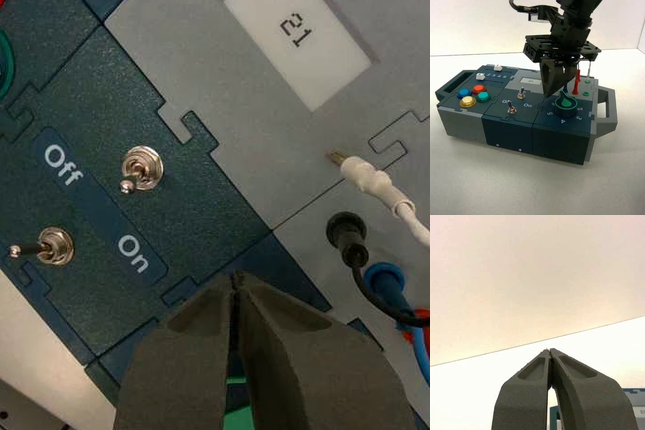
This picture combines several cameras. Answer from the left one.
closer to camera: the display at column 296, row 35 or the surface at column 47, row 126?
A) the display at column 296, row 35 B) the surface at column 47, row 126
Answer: A) the display at column 296, row 35
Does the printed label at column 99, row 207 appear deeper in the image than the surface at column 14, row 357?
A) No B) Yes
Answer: A) No
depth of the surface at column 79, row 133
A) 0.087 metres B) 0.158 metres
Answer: B) 0.158 metres
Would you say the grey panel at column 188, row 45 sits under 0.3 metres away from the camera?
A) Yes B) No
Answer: A) Yes
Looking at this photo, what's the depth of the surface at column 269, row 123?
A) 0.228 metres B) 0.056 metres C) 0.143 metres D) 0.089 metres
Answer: C) 0.143 metres
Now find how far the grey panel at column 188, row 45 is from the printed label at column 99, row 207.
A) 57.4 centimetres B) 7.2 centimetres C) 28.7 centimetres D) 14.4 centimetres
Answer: B) 7.2 centimetres
